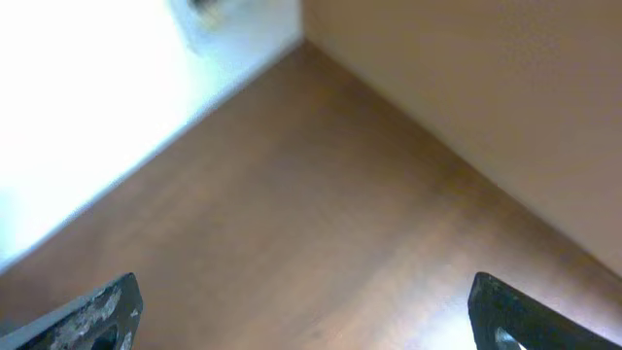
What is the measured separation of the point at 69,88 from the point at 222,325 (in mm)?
378

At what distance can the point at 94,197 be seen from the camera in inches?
21.45

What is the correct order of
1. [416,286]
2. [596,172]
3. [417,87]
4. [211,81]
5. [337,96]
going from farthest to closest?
[337,96], [211,81], [417,87], [416,286], [596,172]

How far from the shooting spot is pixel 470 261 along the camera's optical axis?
487 mm

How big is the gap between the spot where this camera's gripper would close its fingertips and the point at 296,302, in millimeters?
410

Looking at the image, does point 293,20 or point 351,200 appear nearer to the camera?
point 351,200

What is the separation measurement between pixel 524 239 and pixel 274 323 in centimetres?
41.1

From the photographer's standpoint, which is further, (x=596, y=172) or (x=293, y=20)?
(x=293, y=20)

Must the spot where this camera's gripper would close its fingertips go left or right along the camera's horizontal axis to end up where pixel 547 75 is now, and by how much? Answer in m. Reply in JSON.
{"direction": "right", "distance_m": 0.267}

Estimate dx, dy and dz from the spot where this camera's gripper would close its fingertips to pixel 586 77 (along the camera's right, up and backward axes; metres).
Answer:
(0.285, 0.134, -0.225)

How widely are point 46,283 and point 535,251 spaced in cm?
77.2

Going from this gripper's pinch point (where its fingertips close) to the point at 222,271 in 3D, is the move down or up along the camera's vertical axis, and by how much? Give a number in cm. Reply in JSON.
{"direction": "down", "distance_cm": 11.8}

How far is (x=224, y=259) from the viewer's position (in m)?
0.500

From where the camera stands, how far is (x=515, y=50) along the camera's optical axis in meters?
0.356

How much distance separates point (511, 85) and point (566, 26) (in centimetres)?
8.9

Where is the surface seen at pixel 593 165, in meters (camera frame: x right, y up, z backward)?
(0.345, 0.010, -0.378)

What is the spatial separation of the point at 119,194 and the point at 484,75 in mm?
600

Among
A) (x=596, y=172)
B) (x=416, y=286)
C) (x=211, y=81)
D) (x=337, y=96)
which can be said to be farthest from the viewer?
(x=337, y=96)

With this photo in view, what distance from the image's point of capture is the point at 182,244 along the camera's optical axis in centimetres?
51.0

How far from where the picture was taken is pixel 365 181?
21.34 inches

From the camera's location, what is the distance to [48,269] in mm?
501

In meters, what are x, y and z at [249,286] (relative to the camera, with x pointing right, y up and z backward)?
(-0.090, -0.173, -0.483)

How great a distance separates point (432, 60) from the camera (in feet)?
1.501

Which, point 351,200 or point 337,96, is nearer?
point 351,200

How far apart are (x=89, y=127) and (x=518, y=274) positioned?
0.669 m

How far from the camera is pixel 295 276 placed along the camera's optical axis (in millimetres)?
486

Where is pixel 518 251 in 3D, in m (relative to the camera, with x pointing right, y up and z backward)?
(0.330, -0.122, -0.490)
